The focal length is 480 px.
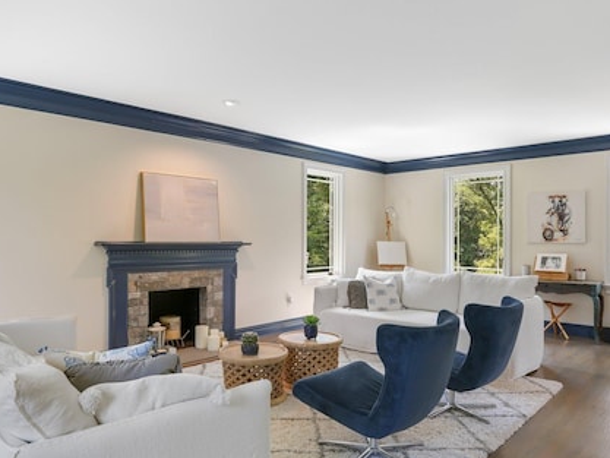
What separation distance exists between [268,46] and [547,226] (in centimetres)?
498

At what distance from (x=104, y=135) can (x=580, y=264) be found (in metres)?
5.89

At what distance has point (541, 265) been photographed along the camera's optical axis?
662 centimetres

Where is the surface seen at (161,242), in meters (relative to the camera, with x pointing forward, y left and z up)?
(4.77, 1.47, -0.14)

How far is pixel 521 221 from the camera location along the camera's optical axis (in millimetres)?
6958

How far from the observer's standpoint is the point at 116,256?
4451 mm

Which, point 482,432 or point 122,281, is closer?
point 482,432

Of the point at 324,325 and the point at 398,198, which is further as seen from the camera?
the point at 398,198

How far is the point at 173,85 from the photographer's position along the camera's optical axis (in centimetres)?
404

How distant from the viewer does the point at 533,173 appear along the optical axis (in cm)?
683

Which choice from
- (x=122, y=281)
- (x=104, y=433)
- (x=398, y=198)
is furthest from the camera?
(x=398, y=198)

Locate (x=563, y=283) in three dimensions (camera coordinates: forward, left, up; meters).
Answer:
(6.26, -3.14, -0.68)

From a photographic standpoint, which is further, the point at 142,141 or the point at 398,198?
the point at 398,198

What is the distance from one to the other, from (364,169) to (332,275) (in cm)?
179

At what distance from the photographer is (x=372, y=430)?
95.0 inches

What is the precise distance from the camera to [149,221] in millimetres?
4742

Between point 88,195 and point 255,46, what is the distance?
2.18 m

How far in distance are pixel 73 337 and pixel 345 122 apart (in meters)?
3.55

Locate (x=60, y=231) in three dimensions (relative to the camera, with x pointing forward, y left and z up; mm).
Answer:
(4077, 2188, -25)

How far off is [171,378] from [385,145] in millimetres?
5476

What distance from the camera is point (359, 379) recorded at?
113 inches

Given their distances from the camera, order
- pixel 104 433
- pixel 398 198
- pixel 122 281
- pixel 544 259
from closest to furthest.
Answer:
1. pixel 104 433
2. pixel 122 281
3. pixel 544 259
4. pixel 398 198

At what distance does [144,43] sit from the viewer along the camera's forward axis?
317 centimetres
